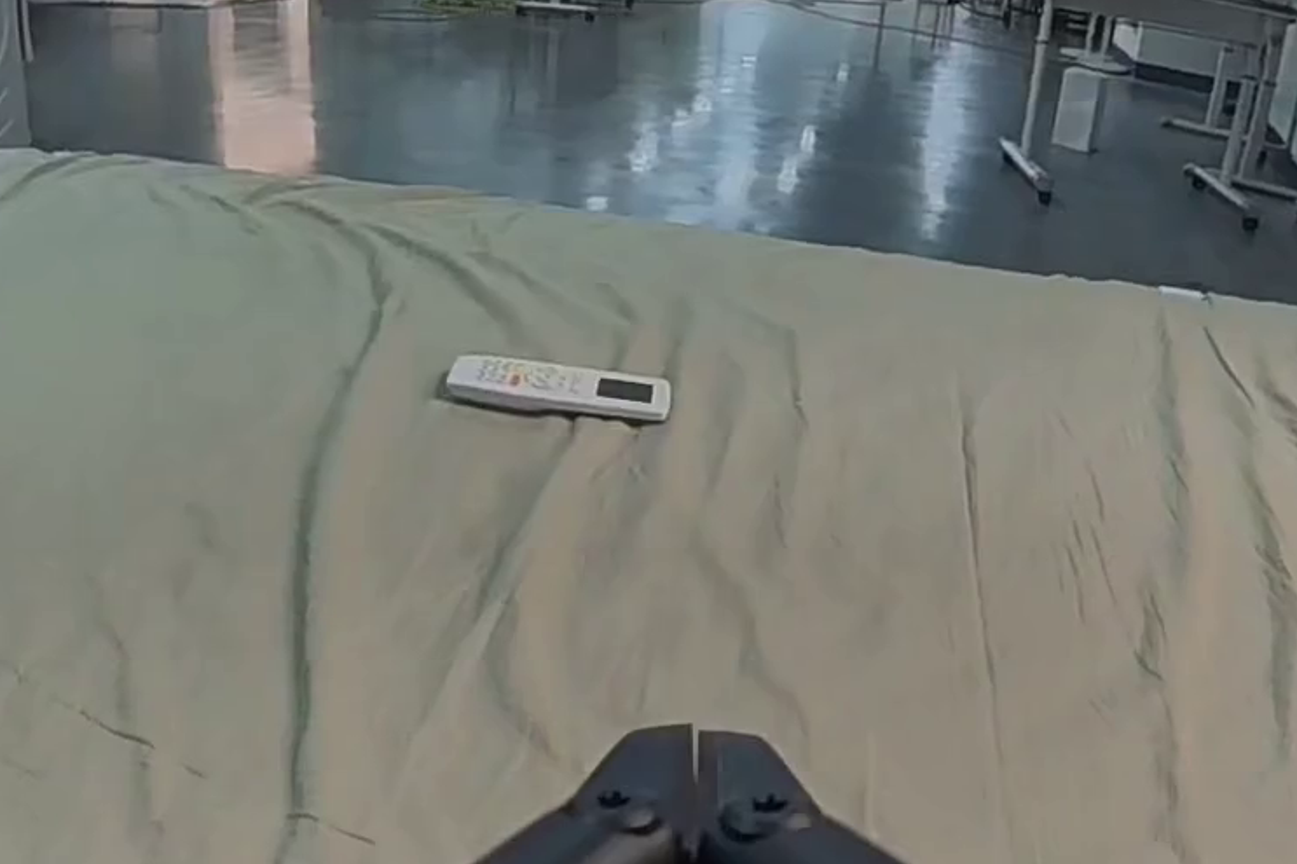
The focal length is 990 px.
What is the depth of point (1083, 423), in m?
0.715
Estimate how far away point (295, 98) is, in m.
3.650
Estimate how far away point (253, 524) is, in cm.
53.2
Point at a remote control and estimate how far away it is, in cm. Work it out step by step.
Pixel: (494, 384)
Endpoints: (447, 376), (669, 404)
Size in the image = √((669 − 447)² + (404 − 376)²) = 224 px
Actual size ≈ 15.8 cm
Distance = focal length × actual size / size in the image = 990 × 15.8 / 224 = 69.8 cm
